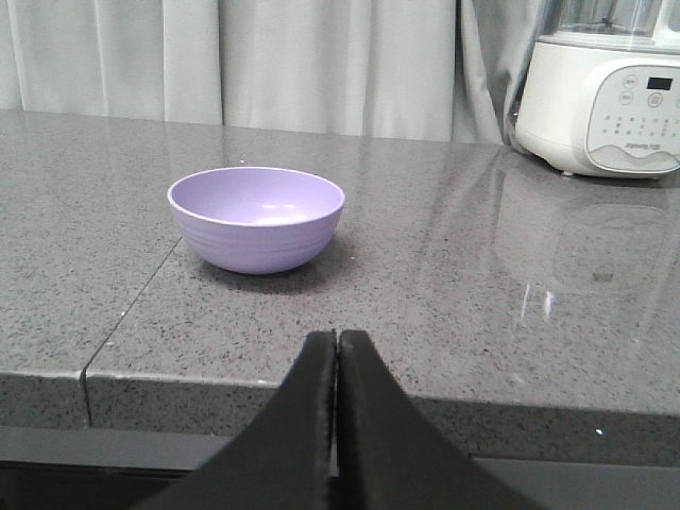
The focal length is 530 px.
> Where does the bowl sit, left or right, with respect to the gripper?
Left
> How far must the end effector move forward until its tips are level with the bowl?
Roughly 13.1 in
